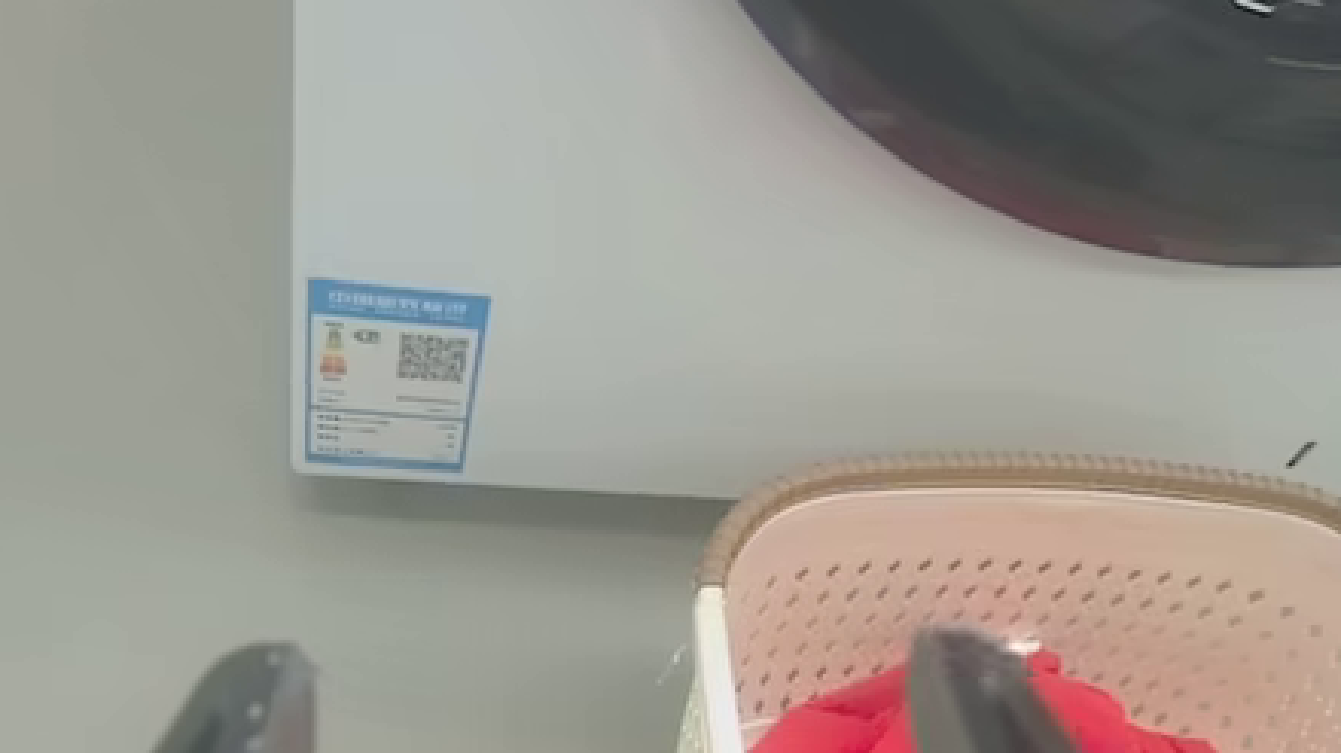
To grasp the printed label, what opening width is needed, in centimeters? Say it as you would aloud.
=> Six centimetres.
